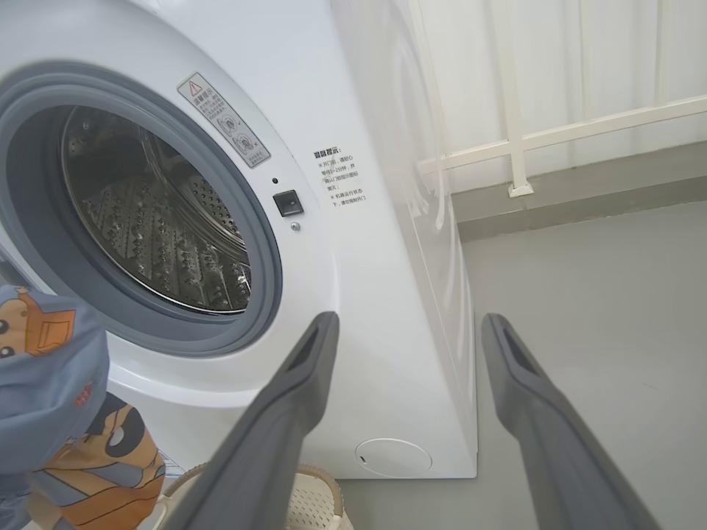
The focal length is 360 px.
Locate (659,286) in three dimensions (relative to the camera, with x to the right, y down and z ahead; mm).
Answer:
(596, 43, 621)

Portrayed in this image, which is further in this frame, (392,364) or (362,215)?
(392,364)

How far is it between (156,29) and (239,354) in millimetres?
347

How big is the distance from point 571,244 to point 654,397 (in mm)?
444

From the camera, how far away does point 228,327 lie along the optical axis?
1.500ft

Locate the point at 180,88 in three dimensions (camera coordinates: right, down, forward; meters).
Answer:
(-0.137, -0.141, 0.301)

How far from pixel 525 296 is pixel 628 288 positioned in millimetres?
199

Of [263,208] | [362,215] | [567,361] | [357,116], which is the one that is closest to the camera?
[357,116]

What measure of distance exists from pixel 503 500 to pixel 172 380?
0.479m

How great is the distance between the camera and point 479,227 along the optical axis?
38.41 inches

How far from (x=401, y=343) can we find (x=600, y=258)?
648 millimetres

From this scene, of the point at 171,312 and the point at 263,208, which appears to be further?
the point at 171,312

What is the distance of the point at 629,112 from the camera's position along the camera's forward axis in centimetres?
81.2

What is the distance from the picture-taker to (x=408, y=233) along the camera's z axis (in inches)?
12.53

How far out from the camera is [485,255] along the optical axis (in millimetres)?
929

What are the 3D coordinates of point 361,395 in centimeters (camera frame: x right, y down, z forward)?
(1.2, 15.3, 42.4)

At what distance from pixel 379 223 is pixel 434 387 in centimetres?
20.3

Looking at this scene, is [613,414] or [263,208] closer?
[263,208]

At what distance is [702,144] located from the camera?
0.840 meters

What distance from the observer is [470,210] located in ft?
3.294

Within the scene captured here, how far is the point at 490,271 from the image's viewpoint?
0.865 meters

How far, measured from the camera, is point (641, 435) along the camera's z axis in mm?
435

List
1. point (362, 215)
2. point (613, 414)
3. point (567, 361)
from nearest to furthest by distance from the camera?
point (362, 215) → point (613, 414) → point (567, 361)
